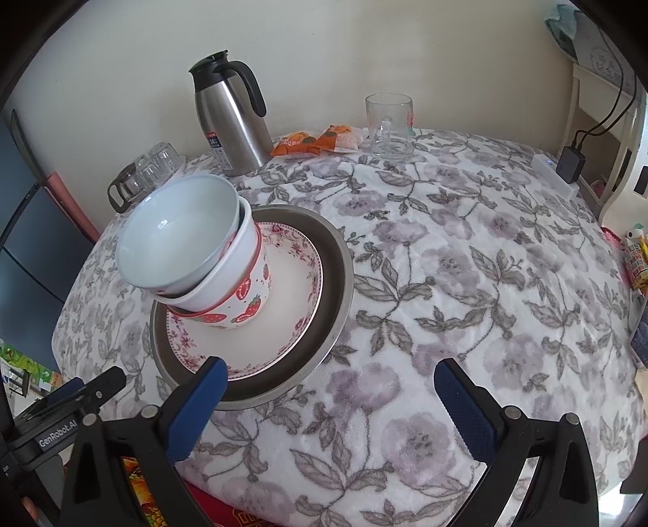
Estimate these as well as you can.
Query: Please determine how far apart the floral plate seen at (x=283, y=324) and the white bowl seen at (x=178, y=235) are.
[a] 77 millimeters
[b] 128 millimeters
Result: b
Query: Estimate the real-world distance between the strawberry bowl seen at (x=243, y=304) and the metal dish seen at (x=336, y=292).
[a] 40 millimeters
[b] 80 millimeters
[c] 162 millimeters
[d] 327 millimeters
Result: b
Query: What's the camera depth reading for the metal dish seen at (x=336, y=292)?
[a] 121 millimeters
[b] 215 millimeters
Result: b
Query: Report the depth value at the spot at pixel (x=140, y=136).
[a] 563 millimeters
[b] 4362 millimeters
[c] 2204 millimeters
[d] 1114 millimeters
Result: a
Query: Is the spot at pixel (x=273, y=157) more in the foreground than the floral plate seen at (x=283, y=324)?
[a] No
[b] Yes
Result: a
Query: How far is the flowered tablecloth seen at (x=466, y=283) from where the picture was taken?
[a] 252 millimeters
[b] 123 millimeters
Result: a
